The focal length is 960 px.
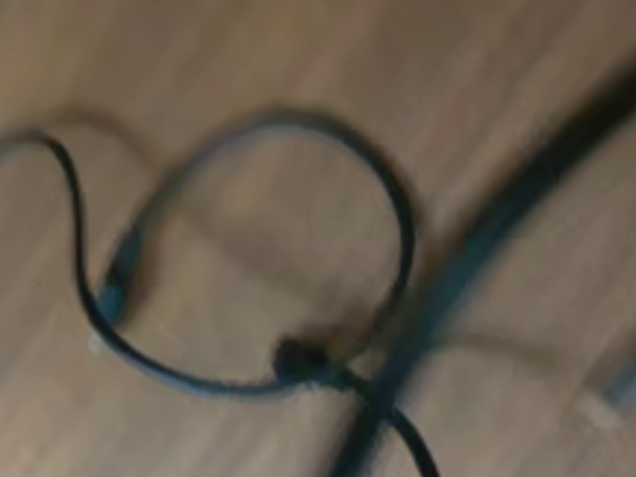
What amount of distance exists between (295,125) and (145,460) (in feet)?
0.491

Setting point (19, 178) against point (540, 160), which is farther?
point (19, 178)

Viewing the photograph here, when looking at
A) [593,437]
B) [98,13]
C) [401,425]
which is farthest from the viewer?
[98,13]

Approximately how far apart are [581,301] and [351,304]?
0.263 feet

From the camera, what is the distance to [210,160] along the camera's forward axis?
0.396 meters

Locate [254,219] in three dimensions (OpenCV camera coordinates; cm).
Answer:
(-2.6, -0.8, 38.5)

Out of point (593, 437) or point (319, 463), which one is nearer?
point (593, 437)

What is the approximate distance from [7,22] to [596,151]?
0.948 feet

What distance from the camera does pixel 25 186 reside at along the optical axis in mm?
440

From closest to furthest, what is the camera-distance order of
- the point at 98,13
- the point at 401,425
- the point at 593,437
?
1. the point at 593,437
2. the point at 401,425
3. the point at 98,13

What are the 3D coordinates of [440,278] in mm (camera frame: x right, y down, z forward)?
(42, 14, 348)

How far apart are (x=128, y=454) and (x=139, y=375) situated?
0.109 ft

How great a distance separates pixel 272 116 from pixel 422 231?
8.0cm

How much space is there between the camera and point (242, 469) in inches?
14.60

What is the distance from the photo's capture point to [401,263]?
1.164ft

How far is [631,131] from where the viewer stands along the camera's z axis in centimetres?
32.9

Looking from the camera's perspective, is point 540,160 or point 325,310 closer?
point 540,160

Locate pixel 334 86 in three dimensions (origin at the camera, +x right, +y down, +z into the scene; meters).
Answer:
(0.005, -0.060, 0.377)

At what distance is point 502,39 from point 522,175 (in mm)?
50

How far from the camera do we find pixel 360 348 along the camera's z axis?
35.8cm

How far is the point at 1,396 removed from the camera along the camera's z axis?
1.404 ft

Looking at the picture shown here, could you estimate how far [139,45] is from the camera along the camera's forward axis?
0.422m

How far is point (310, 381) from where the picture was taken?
0.363 m
